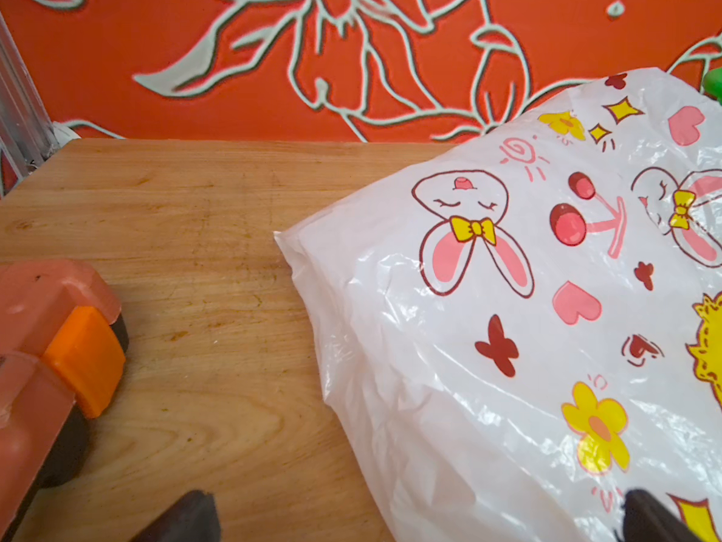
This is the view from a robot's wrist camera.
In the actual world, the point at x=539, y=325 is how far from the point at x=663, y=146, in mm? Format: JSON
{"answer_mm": 170}
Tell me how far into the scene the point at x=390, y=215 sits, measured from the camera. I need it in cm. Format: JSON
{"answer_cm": 19.2}
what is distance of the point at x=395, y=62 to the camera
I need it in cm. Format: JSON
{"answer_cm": 42.3}
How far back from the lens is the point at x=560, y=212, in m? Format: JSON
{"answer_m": 0.207}
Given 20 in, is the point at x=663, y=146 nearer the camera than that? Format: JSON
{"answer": true}
